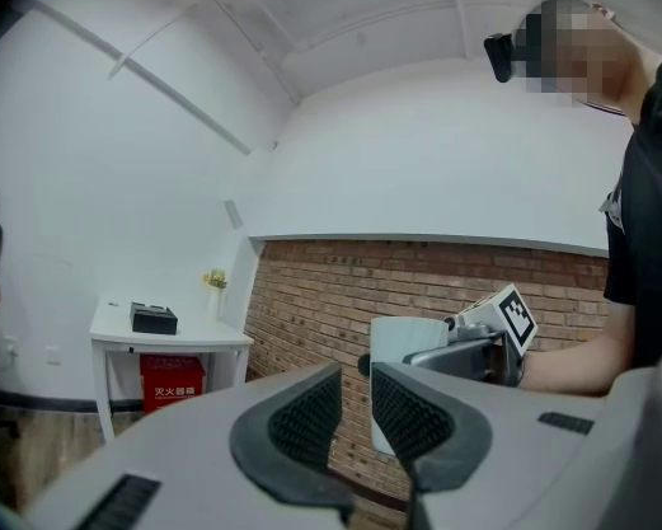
* **pixel 531,320 depth estimate:** 14.6 centimeters.
* **range pixel 352,184 to pixel 451,371:** 104.9 centimeters.
* **pixel 259,184 depth estimate:** 146.7 centimeters.
* **pixel 209,203 depth:** 129.9 centimeters.
* **pixel 209,203–pixel 531,320 distance:** 169.6 centimeters.
* **distance from camera to pixel 212,345:** 83.3 centimeters.
* **camera-to-pixel 295,177 distance:** 130.7 centimeters.
* **pixel 451,371 z distance from camera:** 11.5 centimeters.
